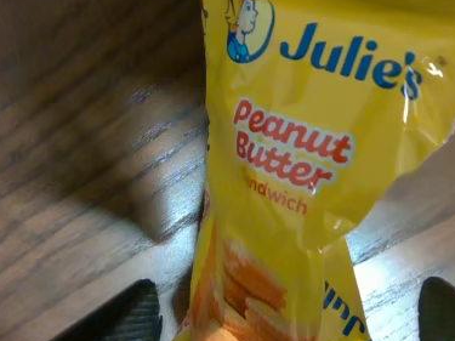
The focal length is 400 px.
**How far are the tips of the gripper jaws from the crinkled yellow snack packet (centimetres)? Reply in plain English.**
From the fingertips, the distance to the crinkled yellow snack packet comes to 6.5 centimeters.

